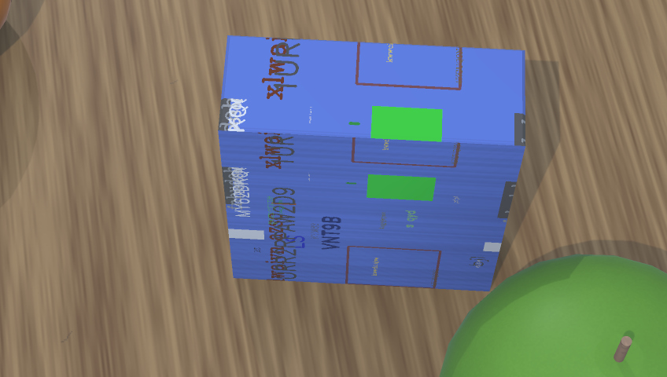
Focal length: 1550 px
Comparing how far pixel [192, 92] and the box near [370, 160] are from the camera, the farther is pixel [192, 92].
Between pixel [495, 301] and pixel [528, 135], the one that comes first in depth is pixel [495, 301].
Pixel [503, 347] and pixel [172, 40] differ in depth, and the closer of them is pixel [503, 347].
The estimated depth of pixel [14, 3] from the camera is 20 in.
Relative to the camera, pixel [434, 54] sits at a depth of 16 in.
